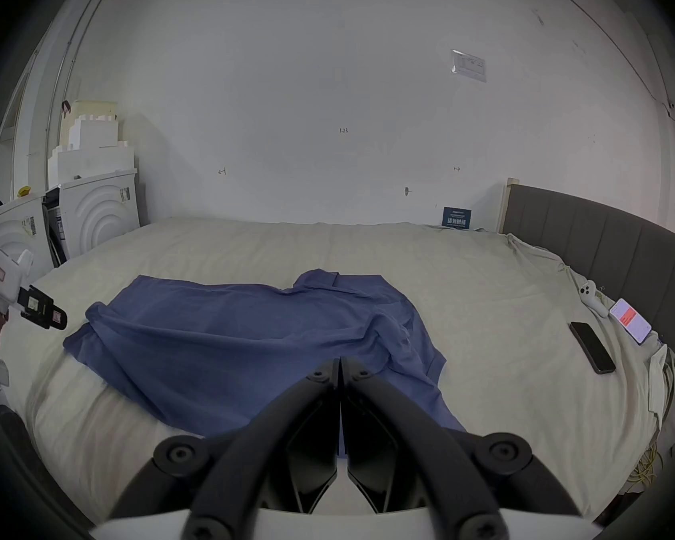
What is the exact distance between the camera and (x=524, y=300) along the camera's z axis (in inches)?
16.88

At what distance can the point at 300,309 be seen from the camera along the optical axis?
39.9 centimetres

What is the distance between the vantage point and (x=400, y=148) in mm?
991

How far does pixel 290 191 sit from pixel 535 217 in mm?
1194

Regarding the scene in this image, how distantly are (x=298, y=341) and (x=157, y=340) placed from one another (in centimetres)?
23.9

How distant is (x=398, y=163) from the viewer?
3.355ft

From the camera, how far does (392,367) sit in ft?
0.896

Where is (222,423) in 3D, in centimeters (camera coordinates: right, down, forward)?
(-13.0, 17.3, 19.9)

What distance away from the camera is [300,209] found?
3.689 ft

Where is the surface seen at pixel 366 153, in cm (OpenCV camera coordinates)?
(13.9, -56.4, 100.8)

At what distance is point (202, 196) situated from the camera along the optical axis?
3.597ft

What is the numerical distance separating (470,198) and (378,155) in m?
0.564

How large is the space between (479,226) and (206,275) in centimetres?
133.1

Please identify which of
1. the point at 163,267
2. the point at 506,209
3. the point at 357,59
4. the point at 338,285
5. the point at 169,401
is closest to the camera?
the point at 169,401

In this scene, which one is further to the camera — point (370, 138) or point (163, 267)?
point (370, 138)

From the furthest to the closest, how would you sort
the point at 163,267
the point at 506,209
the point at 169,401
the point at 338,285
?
the point at 506,209 → the point at 163,267 → the point at 338,285 → the point at 169,401

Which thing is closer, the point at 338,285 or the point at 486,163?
the point at 338,285

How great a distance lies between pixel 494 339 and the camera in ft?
1.084

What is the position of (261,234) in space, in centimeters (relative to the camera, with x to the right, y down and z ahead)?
(-29.8, -13.8, 85.2)

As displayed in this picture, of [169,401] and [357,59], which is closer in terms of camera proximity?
[169,401]

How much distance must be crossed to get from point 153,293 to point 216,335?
0.770 ft

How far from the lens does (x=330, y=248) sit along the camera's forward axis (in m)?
0.718

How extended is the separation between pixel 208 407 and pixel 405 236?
2.782ft
